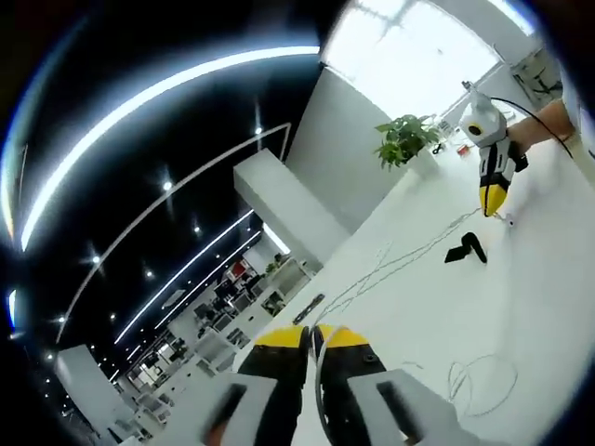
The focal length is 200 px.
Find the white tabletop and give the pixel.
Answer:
(539, 307)

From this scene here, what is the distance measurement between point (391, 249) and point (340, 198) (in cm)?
309.0

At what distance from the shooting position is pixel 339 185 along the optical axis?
3.330 meters

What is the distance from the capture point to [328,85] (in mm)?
2135

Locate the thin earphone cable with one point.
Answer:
[409, 254]

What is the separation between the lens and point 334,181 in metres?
3.371

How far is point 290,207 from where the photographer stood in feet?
9.495

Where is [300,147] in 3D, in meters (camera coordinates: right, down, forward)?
(-0.120, -1.627, 3.404)

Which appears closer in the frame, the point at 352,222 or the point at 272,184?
the point at 272,184

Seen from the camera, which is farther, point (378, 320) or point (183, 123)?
point (183, 123)

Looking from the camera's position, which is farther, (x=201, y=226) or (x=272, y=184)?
(x=201, y=226)

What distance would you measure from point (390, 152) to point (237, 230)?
193.27 inches

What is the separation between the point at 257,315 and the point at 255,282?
2561mm

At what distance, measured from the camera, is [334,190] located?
3524 mm

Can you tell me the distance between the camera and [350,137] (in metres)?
2.523

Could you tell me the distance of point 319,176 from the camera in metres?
3.564

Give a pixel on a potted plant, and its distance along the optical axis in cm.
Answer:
[405,139], 75.8 cm

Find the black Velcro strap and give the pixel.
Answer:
[465,249]

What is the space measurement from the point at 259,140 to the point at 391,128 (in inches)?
116.65

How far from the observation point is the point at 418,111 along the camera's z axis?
1642 mm

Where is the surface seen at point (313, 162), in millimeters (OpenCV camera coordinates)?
(121, -1328, 3431)
